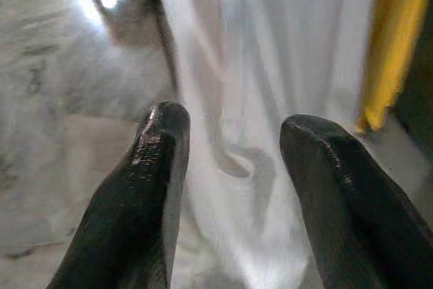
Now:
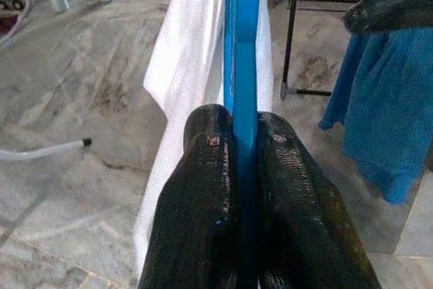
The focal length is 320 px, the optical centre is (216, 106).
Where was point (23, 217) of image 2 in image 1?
out of view
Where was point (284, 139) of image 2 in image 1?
on the gripper
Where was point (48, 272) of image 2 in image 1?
out of view
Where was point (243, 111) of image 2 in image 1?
moved
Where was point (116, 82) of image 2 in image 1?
out of view
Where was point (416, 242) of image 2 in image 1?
hidden
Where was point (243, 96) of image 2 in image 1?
moved
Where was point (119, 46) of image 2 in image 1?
out of view
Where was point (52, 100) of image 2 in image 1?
out of view
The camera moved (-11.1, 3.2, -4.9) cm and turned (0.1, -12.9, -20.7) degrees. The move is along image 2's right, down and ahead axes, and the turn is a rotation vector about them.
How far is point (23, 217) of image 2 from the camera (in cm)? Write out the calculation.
Same point in image 1: out of view, so can't triangulate
Depth by eye ≈ 88.8 cm
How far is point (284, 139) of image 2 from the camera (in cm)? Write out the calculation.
Same point in image 1: it moves with the camera, so can't triangulate
Depth by eye ≈ 7.7 cm
